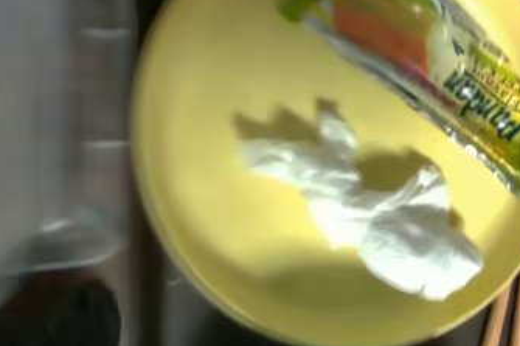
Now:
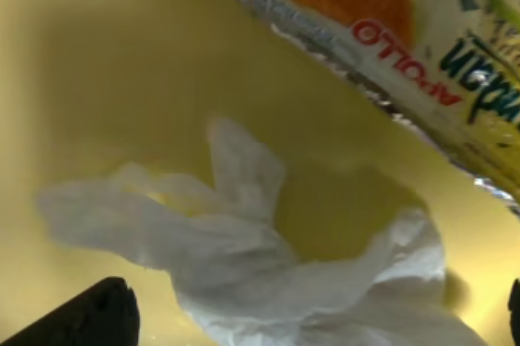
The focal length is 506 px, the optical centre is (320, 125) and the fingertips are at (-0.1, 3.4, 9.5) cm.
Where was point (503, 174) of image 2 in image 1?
[481, 145]
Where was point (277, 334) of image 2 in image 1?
[363, 220]
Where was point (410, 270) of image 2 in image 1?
[429, 200]
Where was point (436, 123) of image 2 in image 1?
[443, 116]
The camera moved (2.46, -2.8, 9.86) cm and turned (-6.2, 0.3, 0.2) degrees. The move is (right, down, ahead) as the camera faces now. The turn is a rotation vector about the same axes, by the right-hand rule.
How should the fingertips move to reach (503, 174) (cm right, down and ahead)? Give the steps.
Match in image 1: (481, 145)
Lens distortion: small
Without the rotation = (481, 145) rotated by (6.2, -0.3, -0.2) degrees = (478, 90)
Shift in y = 90 − 174 = -84 px
Pixels from centre = 90 − 125 = -35 px
Depth = (focal length × move down − pixels from centre × move ahead) ÷ shift = (506 × (-2.8) − (-35) × 9.86) ÷ (-84) = (-1416.8 − (-345.1)) ÷ (-84) = -1071.7 ÷ (-84) = 12.8 cm
Right of the camera = (x − centre x) × depth ÷ focal length = (503 − 320) × 12.8 ÷ 506 = 4.6 cm
Down from the camera = (y − centre y) × depth ÷ focal length = (174 − 125) × 12.8 ÷ 506 = 1.2 cm
Offset = (right, down, depth) − fingertips = (4.6, 1.2, 12.8) − (-0.1, 3.4, 9.5) = (4.7, -2.2, 3.3) cm
Is that point where the fingertips would close? no
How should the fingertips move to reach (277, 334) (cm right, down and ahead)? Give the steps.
Match in image 1: (363, 220)
Lens distortion: small
Without the rotation = (363, 220) rotated by (6.2, -0.3, -0.2) degrees = (360, 164)
Shift in y = 164 − 334 = -170 px
Pixels from centre = 164 − 125 = 39 px
Depth = (focal length × move down − pixels from centre × move ahead) ÷ shift = (506 × (-2.8) − 39 × 9.86) ÷ (-170) = (-1416.8 − 384.54) ÷ (-170) = -1801.34 ÷ (-170) = 10.6 cm
Right of the camera = (x − centre x) × depth ÷ focal length = (277 − 320) × 10.6 ÷ 506 = -0.9 cm
Down from the camera = (y − centre y) × depth ÷ focal length = (334 − 125) × 10.6 ÷ 506 = 4.4 cm
Offset = (right, down, depth) − fingertips = (-0.9, 4.4, 10.6) − (-0.1, 3.4, 9.5) = (-0.8, 1.0, 1.1) cm
Is that point where the fingertips would close? maybe
